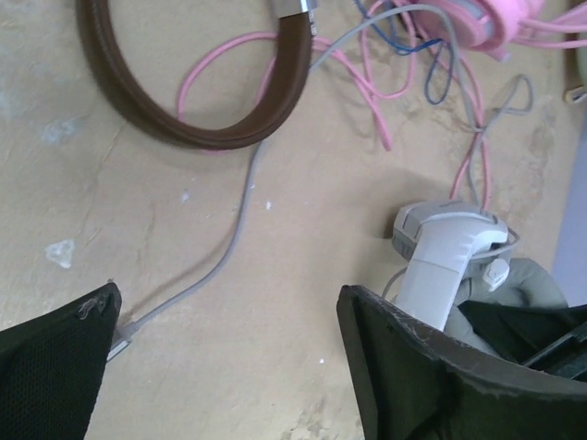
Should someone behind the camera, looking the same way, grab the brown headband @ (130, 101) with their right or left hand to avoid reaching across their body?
left
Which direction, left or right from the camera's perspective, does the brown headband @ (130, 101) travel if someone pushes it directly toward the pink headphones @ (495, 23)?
right
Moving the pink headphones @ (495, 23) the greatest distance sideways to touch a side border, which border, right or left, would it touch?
left
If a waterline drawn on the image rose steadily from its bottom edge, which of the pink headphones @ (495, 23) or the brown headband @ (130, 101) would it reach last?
the pink headphones
